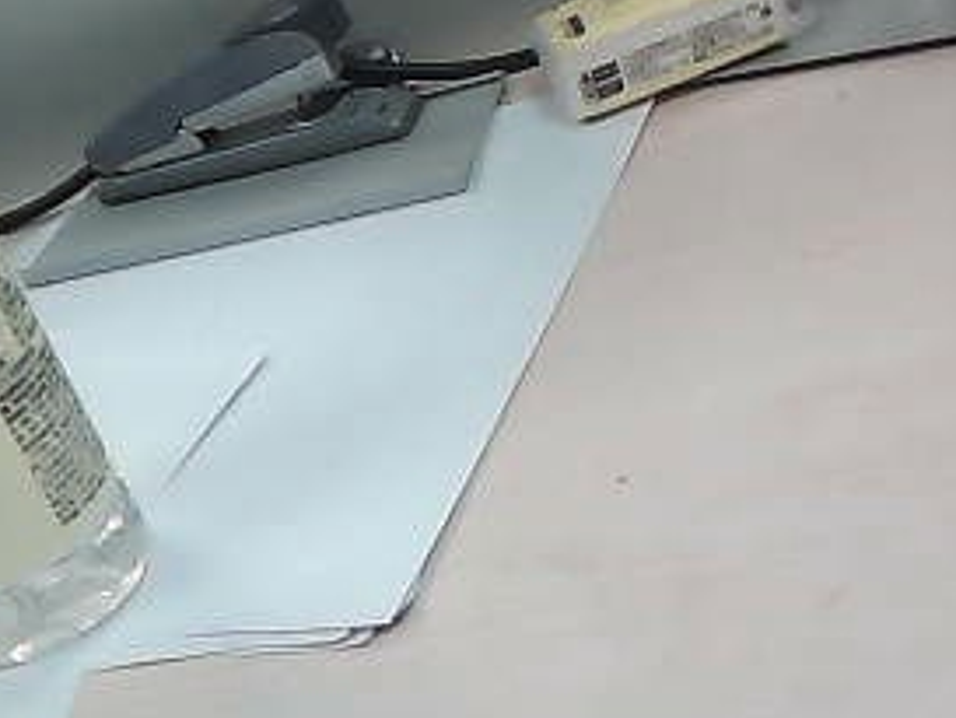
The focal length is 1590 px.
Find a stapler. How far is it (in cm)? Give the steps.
Pixel: (271, 103)
Opposite edges: (230, 36), (266, 171)
Span in pixels = √((266 - 230)² + (171 - 36)²) = 140 px
Real span ≈ 5.2 cm
Depth = focal length × real span / span in pixels = 1590 × 5.2 / 140 = 59.1 cm
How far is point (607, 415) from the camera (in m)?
0.402
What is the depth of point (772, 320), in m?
0.413
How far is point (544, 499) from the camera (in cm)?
38.4
